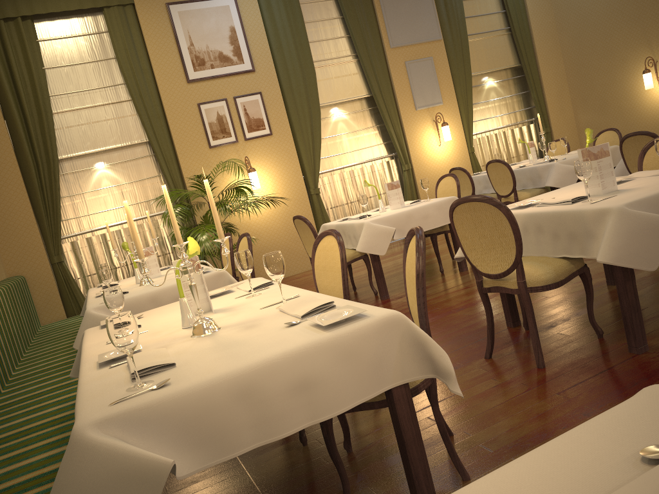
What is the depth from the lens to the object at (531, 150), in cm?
749.1
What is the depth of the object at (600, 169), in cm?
320.7
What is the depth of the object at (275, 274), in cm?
235.5
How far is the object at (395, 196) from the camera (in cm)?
573.6
